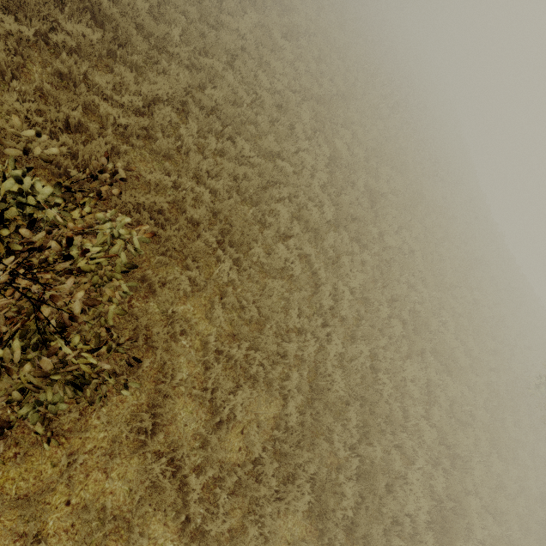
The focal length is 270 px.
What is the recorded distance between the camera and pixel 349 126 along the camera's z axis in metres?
13.1

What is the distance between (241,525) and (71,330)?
4234mm

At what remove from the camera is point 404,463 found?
24.0ft

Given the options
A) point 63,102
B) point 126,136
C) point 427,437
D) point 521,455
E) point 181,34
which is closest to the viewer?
point 63,102

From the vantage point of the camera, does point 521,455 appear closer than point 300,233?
No

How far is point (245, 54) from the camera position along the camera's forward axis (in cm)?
907

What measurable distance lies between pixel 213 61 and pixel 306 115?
148 inches

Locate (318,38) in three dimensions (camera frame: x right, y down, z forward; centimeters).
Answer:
(257, -1319, 1538)

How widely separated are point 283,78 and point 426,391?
39.8 ft

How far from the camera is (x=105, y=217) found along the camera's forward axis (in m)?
2.29

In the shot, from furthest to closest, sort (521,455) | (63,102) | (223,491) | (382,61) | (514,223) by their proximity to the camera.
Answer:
1. (514,223)
2. (382,61)
3. (521,455)
4. (63,102)
5. (223,491)

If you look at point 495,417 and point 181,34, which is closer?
point 181,34

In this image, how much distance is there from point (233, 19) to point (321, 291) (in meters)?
10.2

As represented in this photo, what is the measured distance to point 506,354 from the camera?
49.1 feet

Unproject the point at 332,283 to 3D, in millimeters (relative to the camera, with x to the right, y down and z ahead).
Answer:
(1624, 292, 7489)

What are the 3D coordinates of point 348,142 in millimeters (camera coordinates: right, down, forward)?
(3459, -5929, 12495)

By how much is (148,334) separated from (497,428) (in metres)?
14.3

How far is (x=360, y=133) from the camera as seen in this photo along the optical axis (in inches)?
513

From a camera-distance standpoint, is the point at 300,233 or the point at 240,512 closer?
the point at 240,512

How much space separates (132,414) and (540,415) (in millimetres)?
19633

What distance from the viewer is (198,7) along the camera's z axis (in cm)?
825

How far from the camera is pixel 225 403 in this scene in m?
4.44
